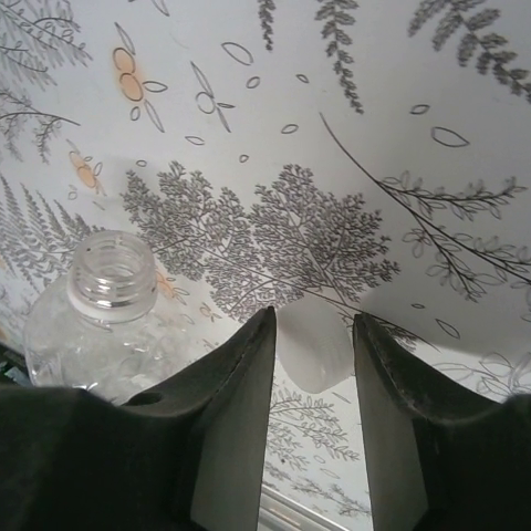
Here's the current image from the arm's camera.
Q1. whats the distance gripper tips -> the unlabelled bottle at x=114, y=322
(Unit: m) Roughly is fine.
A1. About 0.07 m from the unlabelled bottle at x=114, y=322.

